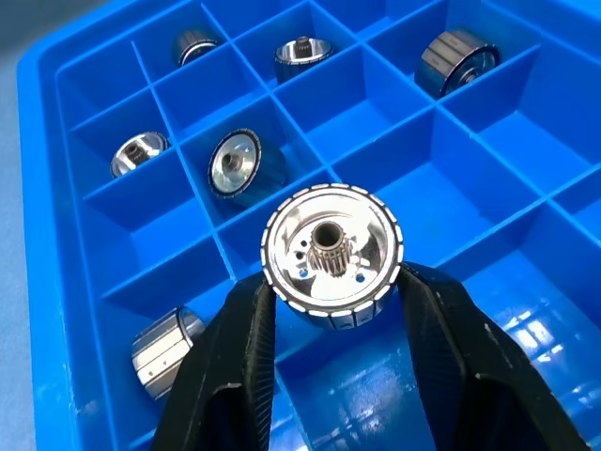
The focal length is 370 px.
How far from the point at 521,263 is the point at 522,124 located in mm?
74

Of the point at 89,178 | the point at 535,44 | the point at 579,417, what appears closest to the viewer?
the point at 579,417

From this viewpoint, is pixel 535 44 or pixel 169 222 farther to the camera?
pixel 169 222

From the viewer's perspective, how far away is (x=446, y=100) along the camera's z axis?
151 mm

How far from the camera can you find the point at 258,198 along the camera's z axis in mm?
176

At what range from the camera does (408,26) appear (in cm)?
18.4

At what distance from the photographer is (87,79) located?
0.759ft

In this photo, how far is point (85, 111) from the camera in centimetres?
22.9

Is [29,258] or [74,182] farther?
[74,182]

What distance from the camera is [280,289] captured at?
0.10 meters

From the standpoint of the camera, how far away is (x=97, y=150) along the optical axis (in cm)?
21.1

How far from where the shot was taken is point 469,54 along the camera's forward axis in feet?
0.53

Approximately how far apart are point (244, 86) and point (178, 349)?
164mm

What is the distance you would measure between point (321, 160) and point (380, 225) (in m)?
0.05

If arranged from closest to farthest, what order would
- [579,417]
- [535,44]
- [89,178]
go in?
1. [579,417]
2. [535,44]
3. [89,178]

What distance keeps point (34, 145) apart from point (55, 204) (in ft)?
0.16

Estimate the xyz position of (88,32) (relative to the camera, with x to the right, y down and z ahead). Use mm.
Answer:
(-127, -120, 221)

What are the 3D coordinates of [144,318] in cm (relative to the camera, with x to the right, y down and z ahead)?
(-6.7, 3.9, 16.0)

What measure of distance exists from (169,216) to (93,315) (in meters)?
0.08

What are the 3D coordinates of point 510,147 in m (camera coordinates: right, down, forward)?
(0.098, -0.039, 0.171)

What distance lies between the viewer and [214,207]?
6.78 inches

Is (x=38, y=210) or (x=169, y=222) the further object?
(x=169, y=222)

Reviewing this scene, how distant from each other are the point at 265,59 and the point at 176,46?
0.06 meters
